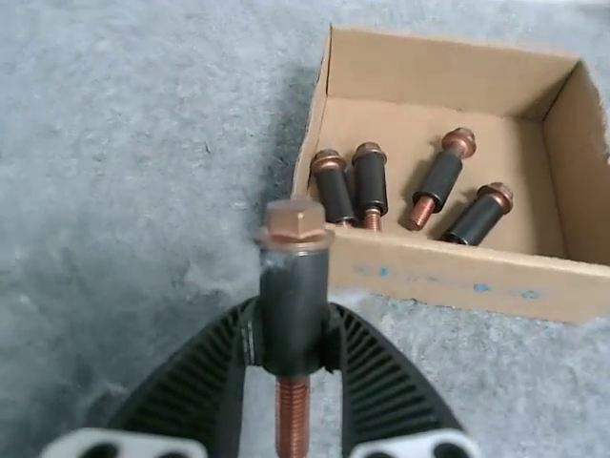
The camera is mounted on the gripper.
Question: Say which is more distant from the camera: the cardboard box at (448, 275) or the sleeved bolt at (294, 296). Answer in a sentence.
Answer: The cardboard box is farther.

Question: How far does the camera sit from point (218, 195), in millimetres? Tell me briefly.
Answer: 247 mm or so.

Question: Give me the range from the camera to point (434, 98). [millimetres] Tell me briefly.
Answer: Around 287 mm.

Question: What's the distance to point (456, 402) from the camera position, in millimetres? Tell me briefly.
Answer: Somewhere near 189 mm.

